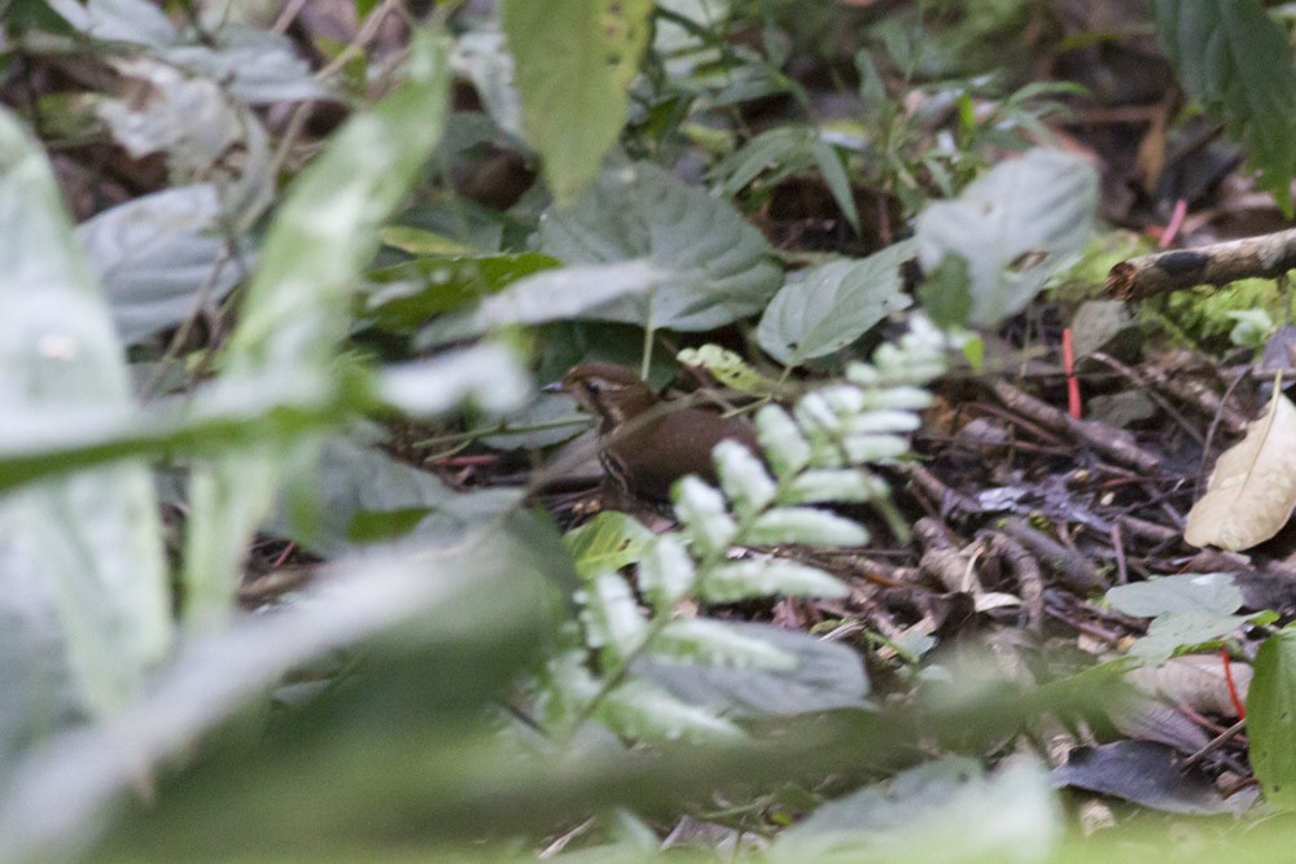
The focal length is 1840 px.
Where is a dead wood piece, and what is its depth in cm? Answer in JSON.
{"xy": [1080, 428], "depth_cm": 139.8}
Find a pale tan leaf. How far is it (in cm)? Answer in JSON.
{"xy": [1194, 683], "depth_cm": 115.4}
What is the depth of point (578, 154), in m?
0.992
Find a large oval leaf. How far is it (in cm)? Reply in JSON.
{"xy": [673, 246], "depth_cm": 134.8}
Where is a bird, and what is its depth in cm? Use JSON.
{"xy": [648, 433], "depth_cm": 134.8}
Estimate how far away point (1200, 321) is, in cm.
149.0
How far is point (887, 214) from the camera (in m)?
1.590
